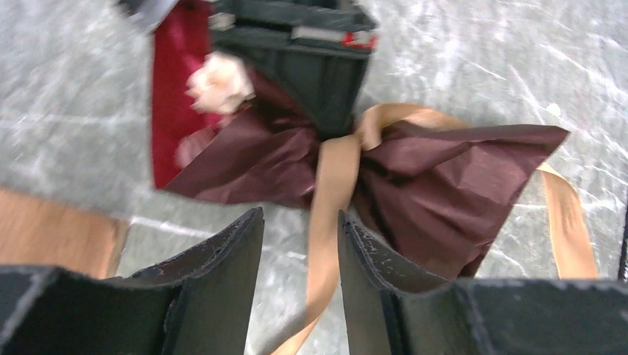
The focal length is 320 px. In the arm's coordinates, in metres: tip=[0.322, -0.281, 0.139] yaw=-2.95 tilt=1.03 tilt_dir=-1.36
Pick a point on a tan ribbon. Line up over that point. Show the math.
Tan ribbon: pixel (338, 158)
Going straight down, the gripper lands at: (309, 219)
Gap right in the picture ≈ 0.021 m
Gap up in the picture ≈ 0.041 m
Picture right, in the arm's axes = (cos(yaw), sin(yaw)) = (cos(-2.95), sin(-2.95)) = (-0.982, -0.190)
Picture up, in the arm's axes = (-sin(yaw), cos(yaw)) = (0.190, -0.982)
Move = gap right × picture right + gap up × picture up = 0.021 × (-0.982, -0.190) + 0.041 × (0.190, -0.982) = (-0.013, -0.044) m
Goal = tip + move = (0.322, -0.281) + (-0.013, -0.044) = (0.309, -0.325) m
Distance to move = √((-0.013)² + (-0.044)²) = 0.046 m
Lined up before moving (within 0.02 m)? 0.046 ≥ 0.02, so no
